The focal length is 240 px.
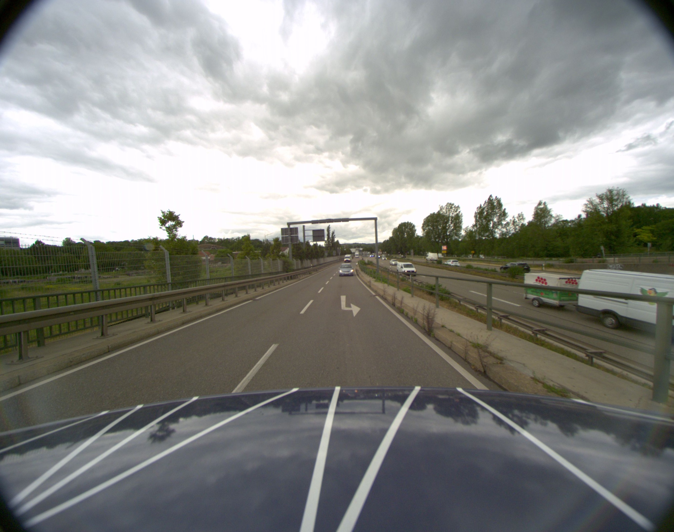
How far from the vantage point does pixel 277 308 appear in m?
9.87

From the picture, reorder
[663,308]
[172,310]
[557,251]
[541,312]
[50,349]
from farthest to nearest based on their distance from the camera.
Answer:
[557,251]
[541,312]
[663,308]
[172,310]
[50,349]

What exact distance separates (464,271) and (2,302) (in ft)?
136

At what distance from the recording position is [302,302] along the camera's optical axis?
11.2 metres

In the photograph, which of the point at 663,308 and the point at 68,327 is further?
the point at 663,308

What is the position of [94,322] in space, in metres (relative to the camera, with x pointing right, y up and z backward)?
(-5.06, -1.11, -4.92)

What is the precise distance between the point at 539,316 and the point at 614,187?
48172mm

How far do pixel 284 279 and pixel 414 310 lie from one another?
1520 cm

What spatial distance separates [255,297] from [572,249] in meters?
64.3

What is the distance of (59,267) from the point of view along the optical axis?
5.19 metres

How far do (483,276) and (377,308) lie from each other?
2896cm

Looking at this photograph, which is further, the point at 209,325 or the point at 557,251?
the point at 557,251

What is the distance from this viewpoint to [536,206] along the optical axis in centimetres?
6095

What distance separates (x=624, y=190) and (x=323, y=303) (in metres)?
60.6

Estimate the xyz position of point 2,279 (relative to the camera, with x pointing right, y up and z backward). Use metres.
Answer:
(-6.09, -0.20, -4.29)

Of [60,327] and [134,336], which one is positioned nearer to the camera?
[60,327]

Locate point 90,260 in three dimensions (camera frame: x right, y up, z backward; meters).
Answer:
(-6.15, 0.21, -5.88)

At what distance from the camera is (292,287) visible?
18767 millimetres

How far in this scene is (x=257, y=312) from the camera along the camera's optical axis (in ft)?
29.4

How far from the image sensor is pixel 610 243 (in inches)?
1668

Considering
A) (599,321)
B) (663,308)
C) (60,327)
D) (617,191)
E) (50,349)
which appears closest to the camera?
(60,327)

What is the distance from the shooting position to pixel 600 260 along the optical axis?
1241 inches

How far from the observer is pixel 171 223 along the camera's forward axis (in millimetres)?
11042
